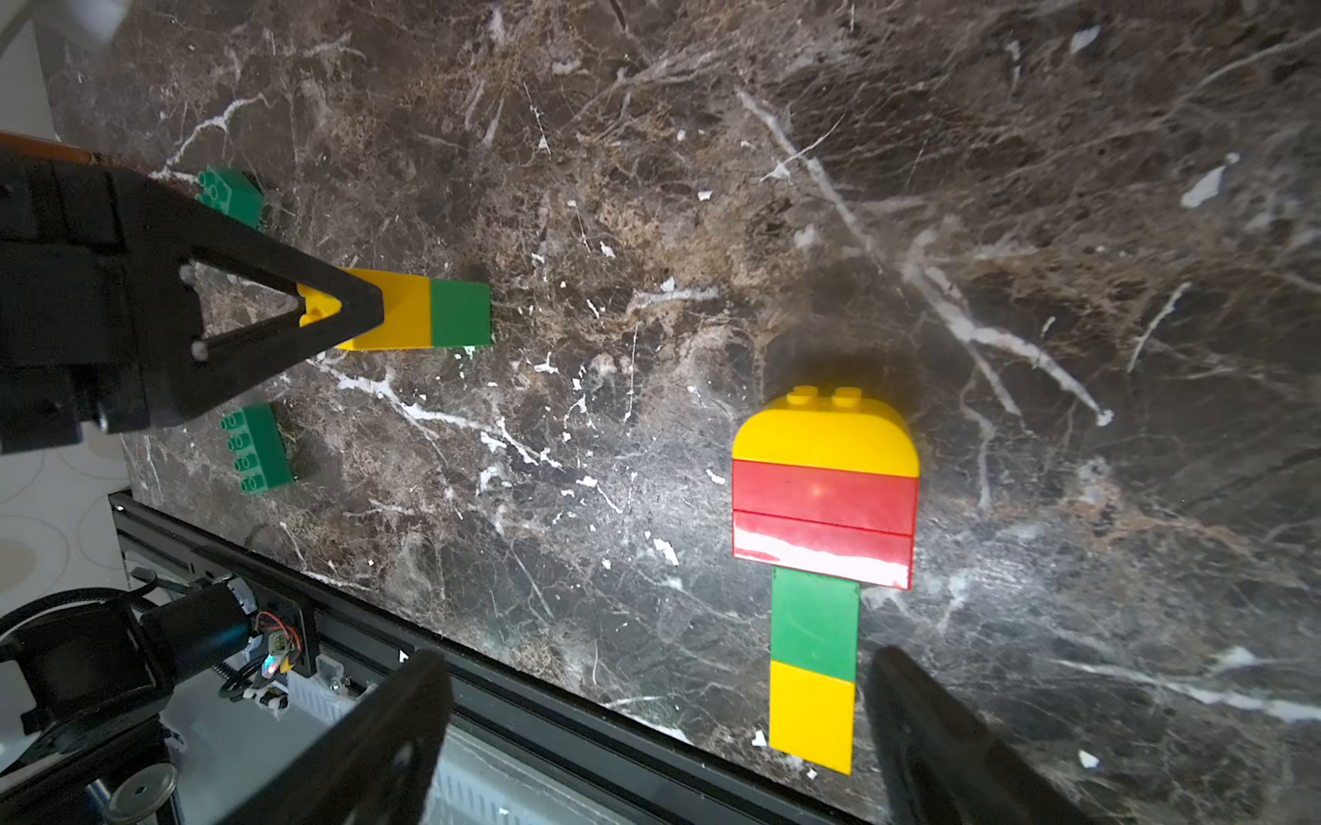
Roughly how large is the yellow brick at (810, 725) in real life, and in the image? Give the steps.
Real size ≈ 3.7 cm
Edge pixels: (808, 761), (813, 673)
Apparent size = √((813 - 808)² + (761 - 673)²) = 88 px
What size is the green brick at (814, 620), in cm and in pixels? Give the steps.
Real size ≈ 3.8 cm
Edge pixels: (812, 671), (816, 574)
Apparent size = √((816 - 812)² + (671 - 574)²) = 97 px
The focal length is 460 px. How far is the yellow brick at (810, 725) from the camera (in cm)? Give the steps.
Distance = focal length × real size / apparent size = 460 × 3.7 / 88 = 19.3 cm
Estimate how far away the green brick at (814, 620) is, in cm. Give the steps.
Distance = focal length × real size / apparent size = 460 × 3.8 / 97 = 18.0 cm
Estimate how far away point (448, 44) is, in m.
0.242
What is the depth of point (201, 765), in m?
0.574
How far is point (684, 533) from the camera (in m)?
0.231
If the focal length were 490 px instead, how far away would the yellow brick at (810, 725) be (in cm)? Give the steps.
Distance = focal length × real size / apparent size = 490 × 3.7 / 88 = 20.6 cm
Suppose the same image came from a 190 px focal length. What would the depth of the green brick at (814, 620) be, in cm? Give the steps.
Distance = focal length × real size / apparent size = 190 × 3.8 / 97 = 7.4 cm
